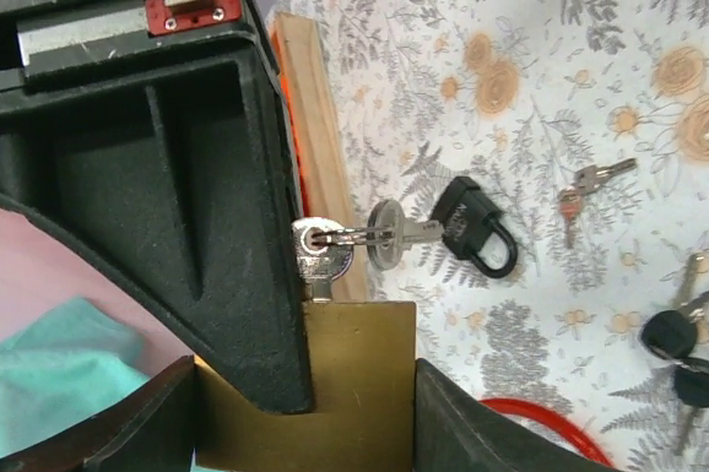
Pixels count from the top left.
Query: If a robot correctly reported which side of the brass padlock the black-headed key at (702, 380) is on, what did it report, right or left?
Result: Right.
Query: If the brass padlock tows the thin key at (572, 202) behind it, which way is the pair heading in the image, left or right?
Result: Left.
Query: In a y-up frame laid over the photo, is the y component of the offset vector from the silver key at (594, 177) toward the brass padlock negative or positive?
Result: Negative.
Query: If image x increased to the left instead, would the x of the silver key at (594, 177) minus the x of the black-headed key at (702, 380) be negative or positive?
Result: Positive.
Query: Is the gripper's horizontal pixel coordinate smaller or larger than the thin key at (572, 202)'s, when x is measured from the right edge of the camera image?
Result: Larger.
